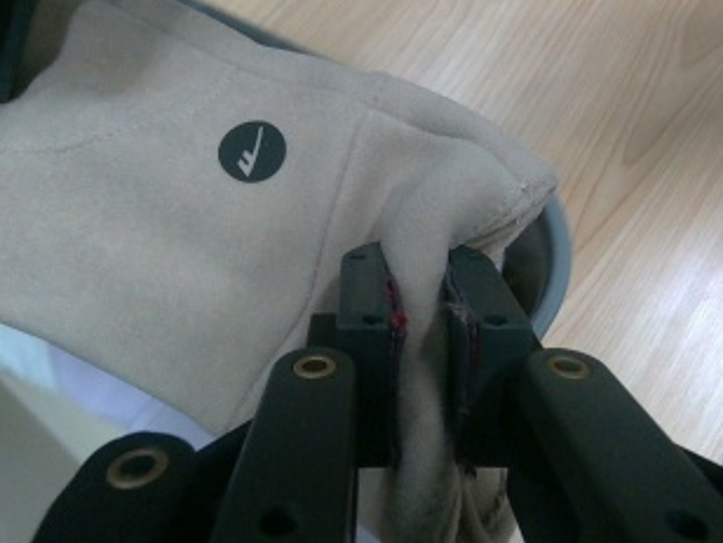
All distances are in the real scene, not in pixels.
Could you work out the distance between point (524, 384) and point (651, 81)?
They're about 8.8 inches apart.
Give the range difference of point (278, 259) relative to point (604, 407).
About 3.4 inches.
For point (677, 525) and point (651, 81), whose distance to the camera is larger?
It would be point (651, 81).
Which is closer: point (142, 351), point (524, 384)?
Should be point (524, 384).
is the camera less than 20 inches away from point (599, 31)
Yes.
